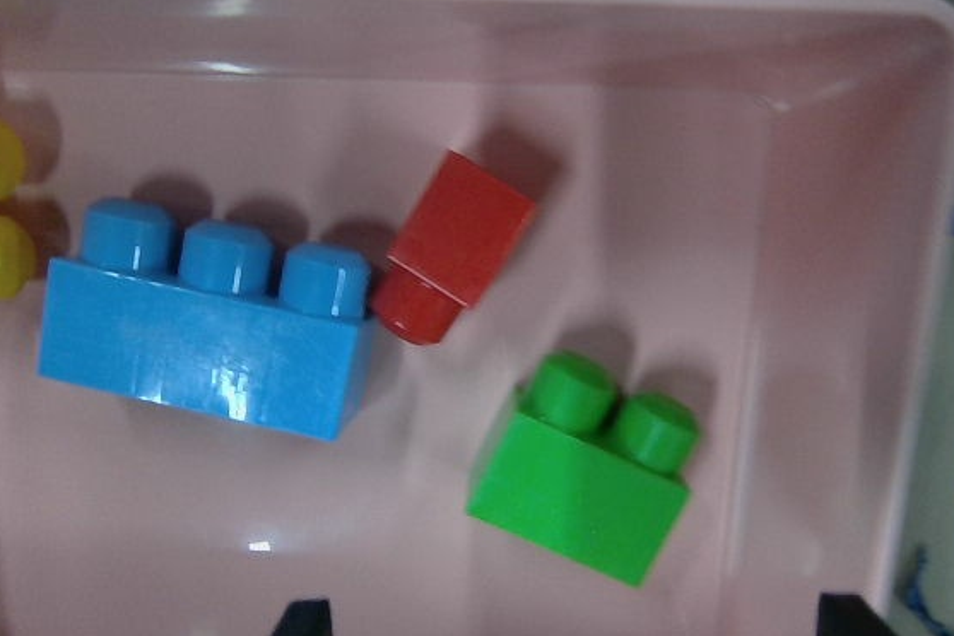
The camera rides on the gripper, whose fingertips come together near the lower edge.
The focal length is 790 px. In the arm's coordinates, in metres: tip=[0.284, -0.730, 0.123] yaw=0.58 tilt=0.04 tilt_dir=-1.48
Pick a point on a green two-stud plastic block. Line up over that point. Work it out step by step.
Green two-stud plastic block: at (578, 469)
Where the gripper would land: (556, 478)
Gap right in the image ≈ 0.007 m
Gap up in the image ≈ 0.003 m
Image right, in the arm's axes = (cos(yaw), sin(yaw)) = (cos(0.58), sin(0.58)) = (0.836, 0.548)
Image up, in the arm's axes = (-sin(yaw), cos(yaw)) = (-0.548, 0.836)
Move = gap right * image right + gap up * image up = 0.007 * (0.836, 0.548) + 0.003 * (-0.548, 0.836) = (0.004, 0.006) m
Target = tip + move = (0.284, -0.730) + (0.004, 0.006) = (0.288, -0.724) m
Length of the move = sqrt(0.004^2 + 0.006^2) = 0.007 m
Already lined up (within 0.02 m)? 0.007 < 0.02, so yes
